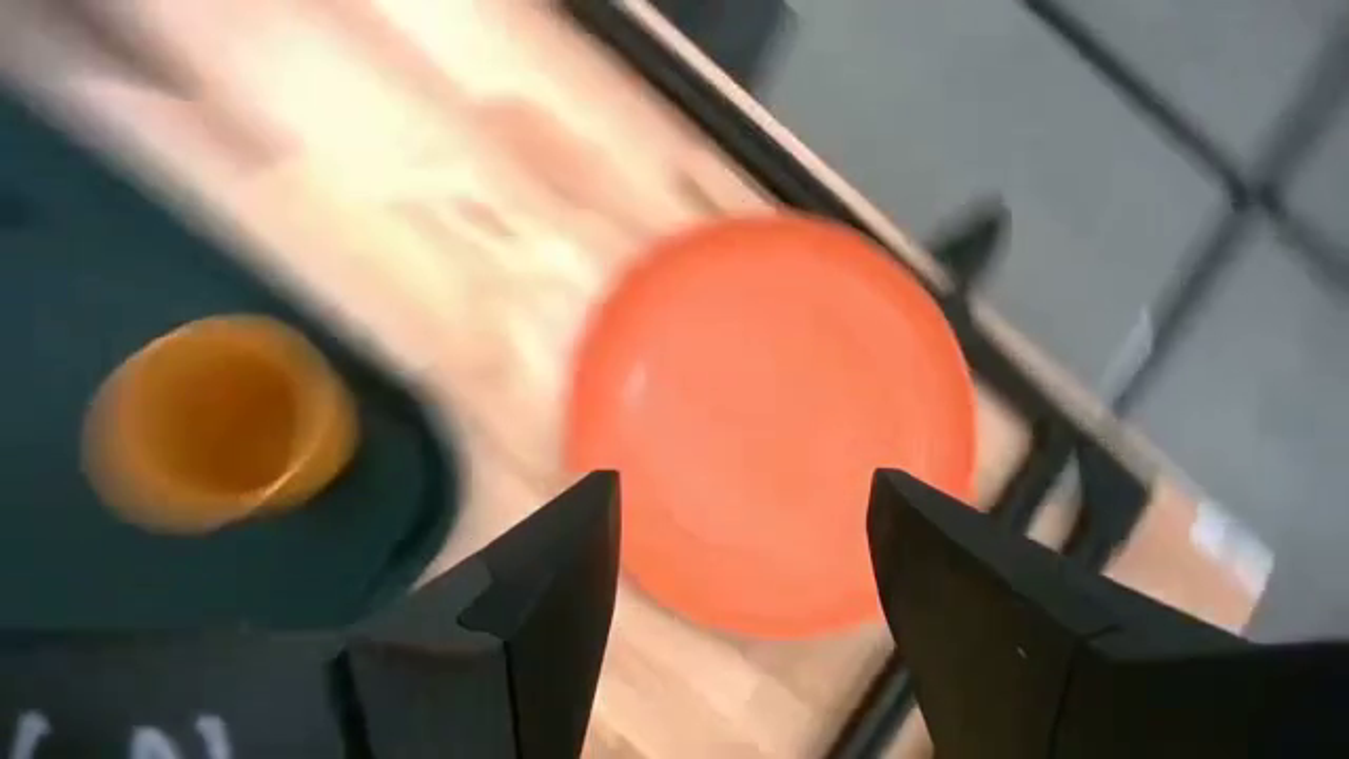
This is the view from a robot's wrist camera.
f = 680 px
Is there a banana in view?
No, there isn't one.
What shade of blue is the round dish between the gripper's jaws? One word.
Orange
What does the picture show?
A blurry view past two black gripper jaws of a wooden surface with a round orange plate, and an orange cup-like object on a dark green surface to the left.
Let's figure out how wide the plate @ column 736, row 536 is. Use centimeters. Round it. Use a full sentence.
The plate @ column 736, row 536 is roughly 26 centimetres across.
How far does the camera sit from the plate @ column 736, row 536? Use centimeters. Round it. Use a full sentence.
The picture puts the plate @ column 736, row 536 at a depth of 42 centimetres.
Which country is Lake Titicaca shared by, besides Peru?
Bolivia
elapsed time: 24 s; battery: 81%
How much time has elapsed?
The elapsed time is 24 seconds.
